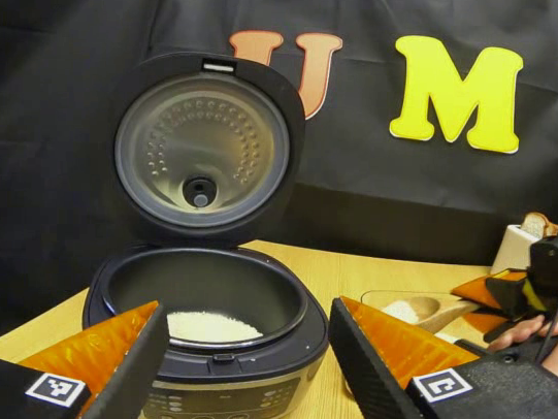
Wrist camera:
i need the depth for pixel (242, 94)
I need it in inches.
Seen from the camera, pixel (242, 94) lies at a depth of 12.2 in.
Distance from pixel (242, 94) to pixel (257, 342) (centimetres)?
Going straight from pixel (257, 342) to pixel (242, 94) covers 25.8 cm.
